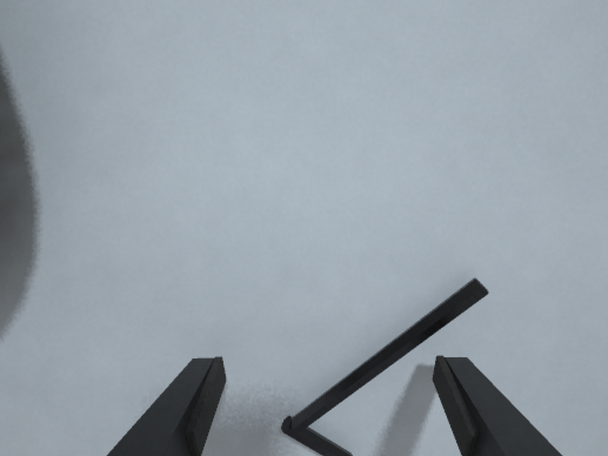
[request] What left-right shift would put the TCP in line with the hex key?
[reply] Right by 14 mm
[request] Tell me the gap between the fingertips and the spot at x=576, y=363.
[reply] Around 81 mm
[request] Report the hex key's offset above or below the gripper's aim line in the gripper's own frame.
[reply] Down by 2 mm
